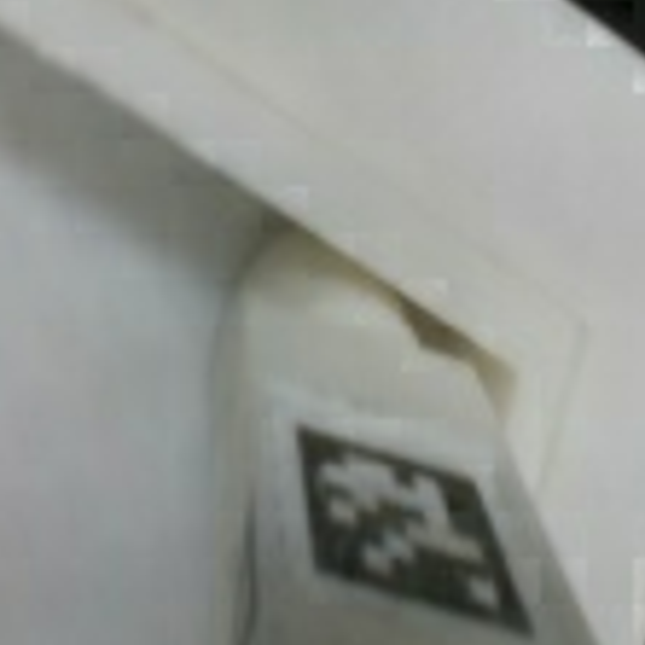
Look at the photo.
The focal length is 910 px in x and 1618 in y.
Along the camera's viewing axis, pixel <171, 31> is 4.3 inches out.
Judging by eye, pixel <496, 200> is 4.6 inches from the camera.
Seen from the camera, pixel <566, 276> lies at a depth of 4.7 inches.
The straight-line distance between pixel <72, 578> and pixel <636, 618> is 3.4 inches.
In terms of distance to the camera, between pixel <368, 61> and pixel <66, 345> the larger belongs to pixel <66, 345>.
